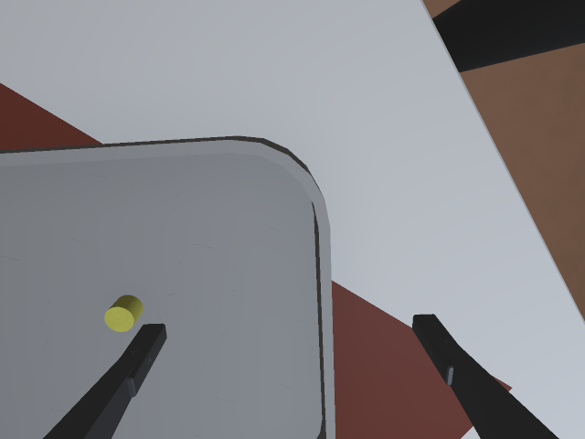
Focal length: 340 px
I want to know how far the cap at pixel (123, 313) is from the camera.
Measured from the camera, the cap at pixel (123, 313) is 21.1 centimeters away.
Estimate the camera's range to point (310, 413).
From where the picture was taken, point (310, 413) is about 25.7 centimeters away.
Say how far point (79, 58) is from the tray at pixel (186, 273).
A straight line from point (79, 58) to the tray at pixel (186, 273) would be 13.7 centimeters long.
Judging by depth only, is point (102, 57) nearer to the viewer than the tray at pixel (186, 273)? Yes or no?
Yes.
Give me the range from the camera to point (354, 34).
Point (354, 34) has a depth from the camera of 18.4 centimeters.
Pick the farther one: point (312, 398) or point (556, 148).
Of point (312, 398) and point (556, 148), the one with the larger depth is point (556, 148).
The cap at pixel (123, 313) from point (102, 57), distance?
Measured in 3D, the distance from the cap at pixel (123, 313) to point (102, 57) is 15.0 centimeters.
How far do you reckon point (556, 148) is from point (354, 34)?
Straight-line distance, point (556, 148) to point (354, 34): 122.8 centimeters.
